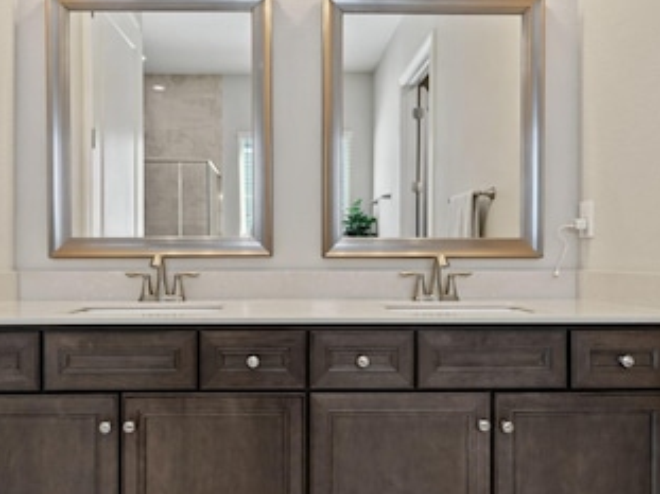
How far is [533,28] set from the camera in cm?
228

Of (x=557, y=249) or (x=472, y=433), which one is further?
(x=557, y=249)

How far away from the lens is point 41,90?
7.17ft

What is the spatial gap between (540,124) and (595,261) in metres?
0.47

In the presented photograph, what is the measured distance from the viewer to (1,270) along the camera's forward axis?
6.70 ft

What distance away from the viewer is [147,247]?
7.19 ft

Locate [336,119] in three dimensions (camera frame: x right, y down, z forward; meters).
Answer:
(0.02, -0.40, 2.23)

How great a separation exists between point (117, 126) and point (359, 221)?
0.83m

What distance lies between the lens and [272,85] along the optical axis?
2.23 m

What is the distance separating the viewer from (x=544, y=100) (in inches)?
90.3

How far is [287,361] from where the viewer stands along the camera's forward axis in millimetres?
1654

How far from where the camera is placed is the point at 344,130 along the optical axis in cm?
223

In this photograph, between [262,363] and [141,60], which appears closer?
[262,363]

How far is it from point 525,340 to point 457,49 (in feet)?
3.38

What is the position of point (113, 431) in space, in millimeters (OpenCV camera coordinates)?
(-507, 431, 1605)

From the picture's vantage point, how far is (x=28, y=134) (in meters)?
2.17

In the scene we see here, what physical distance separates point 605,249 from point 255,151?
3.63ft

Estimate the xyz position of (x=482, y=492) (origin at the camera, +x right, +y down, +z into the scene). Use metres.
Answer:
(0.36, 0.58, 1.67)

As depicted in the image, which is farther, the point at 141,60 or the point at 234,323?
the point at 141,60

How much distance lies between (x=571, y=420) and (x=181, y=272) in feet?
3.93

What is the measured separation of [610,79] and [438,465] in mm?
1244
